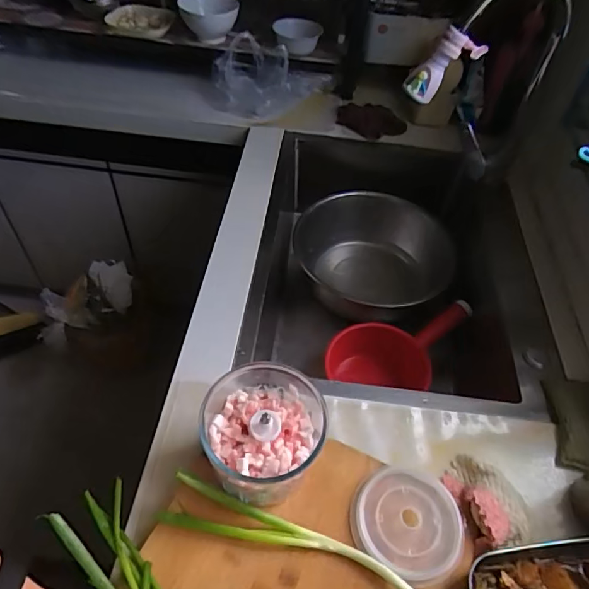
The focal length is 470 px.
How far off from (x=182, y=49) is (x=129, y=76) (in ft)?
0.463

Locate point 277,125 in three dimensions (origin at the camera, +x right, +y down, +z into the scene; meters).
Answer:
(-0.037, -0.359, 1.002)

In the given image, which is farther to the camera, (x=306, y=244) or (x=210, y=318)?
(x=210, y=318)

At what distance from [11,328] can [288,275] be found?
0.993 metres

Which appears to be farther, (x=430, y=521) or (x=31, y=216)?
(x=31, y=216)

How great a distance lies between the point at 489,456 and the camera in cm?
55.8

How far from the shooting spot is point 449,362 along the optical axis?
0.910m

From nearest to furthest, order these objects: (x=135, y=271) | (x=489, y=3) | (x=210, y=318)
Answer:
1. (x=489, y=3)
2. (x=210, y=318)
3. (x=135, y=271)

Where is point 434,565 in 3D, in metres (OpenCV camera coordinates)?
(0.136, 0.262, 0.451)

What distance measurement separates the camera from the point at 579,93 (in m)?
0.731

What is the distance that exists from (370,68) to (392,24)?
0.340 ft

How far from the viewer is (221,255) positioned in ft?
4.076

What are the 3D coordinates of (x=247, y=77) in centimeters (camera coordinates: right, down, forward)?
(-10.2, -46.9, 102.1)

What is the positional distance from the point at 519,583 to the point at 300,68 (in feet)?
3.341

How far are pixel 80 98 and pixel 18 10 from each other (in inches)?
11.89

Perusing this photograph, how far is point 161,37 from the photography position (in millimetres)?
1044

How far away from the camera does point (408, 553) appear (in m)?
0.459

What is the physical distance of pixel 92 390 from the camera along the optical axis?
4.829ft

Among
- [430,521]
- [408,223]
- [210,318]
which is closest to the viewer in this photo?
[430,521]

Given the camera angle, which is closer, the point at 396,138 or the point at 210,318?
the point at 396,138

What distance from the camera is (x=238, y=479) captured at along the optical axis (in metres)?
0.398

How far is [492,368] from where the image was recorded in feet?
2.891

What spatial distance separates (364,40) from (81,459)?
130.5 centimetres
